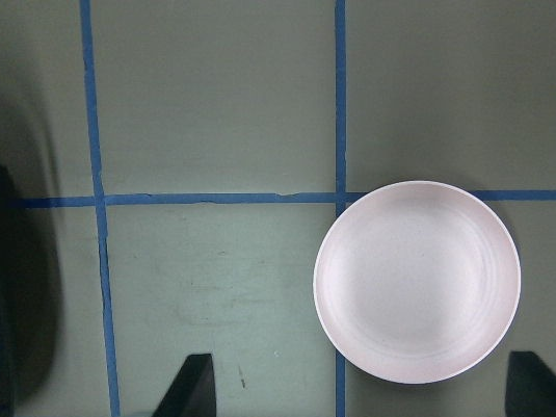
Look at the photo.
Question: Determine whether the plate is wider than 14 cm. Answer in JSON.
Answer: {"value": true}

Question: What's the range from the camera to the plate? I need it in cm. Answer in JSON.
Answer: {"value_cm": 47.9}

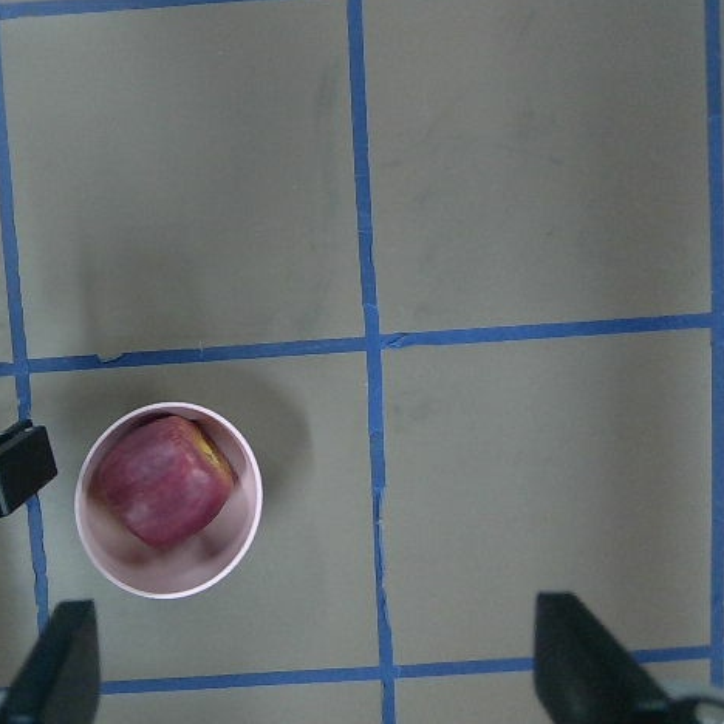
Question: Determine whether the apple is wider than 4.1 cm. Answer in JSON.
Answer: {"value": true}

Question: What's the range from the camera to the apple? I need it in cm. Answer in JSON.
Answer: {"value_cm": 43.4}

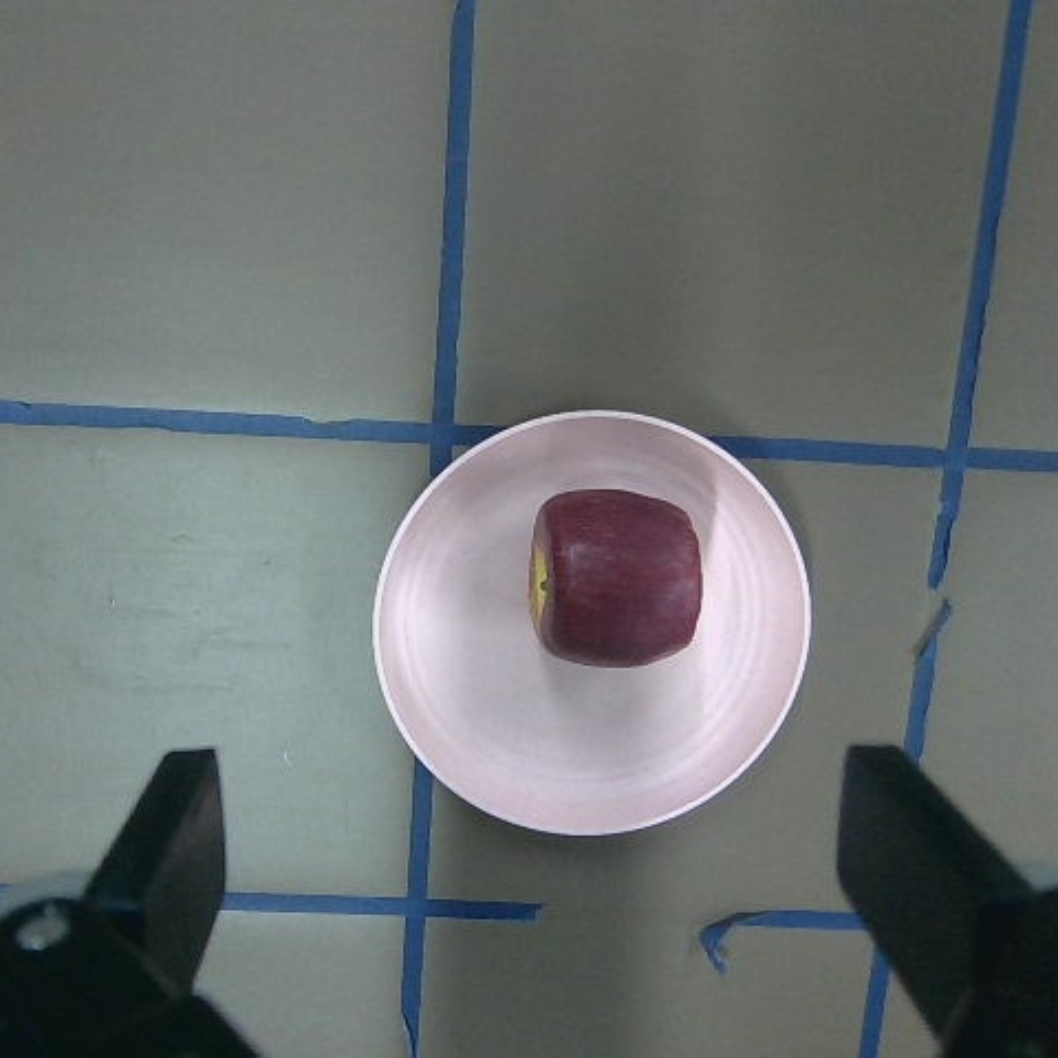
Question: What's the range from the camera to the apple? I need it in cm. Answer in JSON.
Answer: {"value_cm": 40.1}

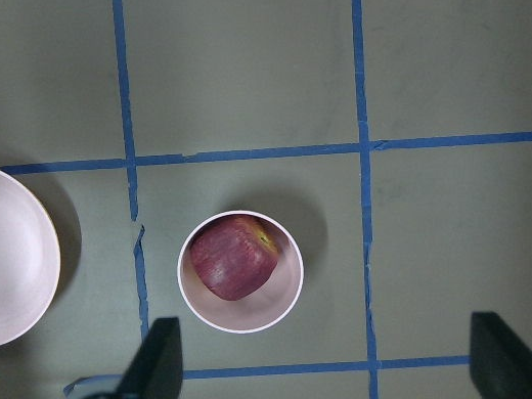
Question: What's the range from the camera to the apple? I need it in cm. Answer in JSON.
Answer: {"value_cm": 46.4}

